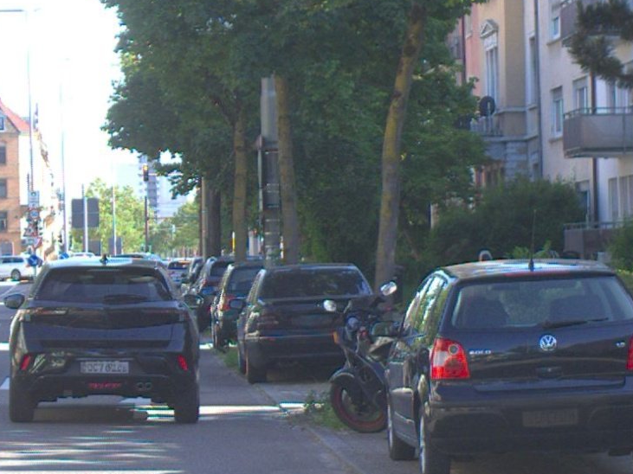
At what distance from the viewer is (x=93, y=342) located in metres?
26.5

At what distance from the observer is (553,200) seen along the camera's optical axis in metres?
77.5

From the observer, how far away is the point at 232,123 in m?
67.2

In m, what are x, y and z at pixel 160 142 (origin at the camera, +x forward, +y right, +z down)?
(70.69, -3.70, -2.25)

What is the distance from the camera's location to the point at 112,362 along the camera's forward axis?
26.4 m

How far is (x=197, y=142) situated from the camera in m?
70.3

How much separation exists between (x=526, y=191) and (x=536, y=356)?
192 ft

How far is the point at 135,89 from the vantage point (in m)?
71.0

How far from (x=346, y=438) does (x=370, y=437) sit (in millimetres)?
198

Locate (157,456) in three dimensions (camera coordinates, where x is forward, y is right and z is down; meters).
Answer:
(22.61, -1.22, 1.67)

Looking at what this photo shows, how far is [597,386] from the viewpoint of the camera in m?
19.1

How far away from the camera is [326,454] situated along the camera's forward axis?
23.2 meters

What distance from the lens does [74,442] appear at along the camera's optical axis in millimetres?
24319

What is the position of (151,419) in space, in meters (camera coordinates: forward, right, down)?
(27.49, -1.53, 1.68)
